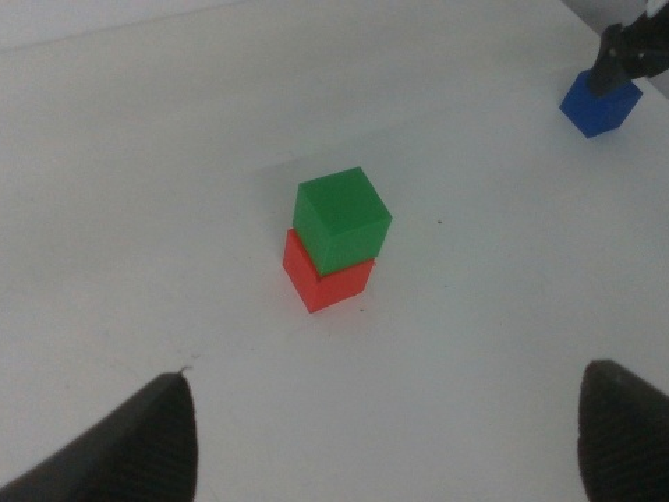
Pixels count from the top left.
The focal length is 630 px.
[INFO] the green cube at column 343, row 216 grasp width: 0.066 m.
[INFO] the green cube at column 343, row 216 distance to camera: 0.426 m.
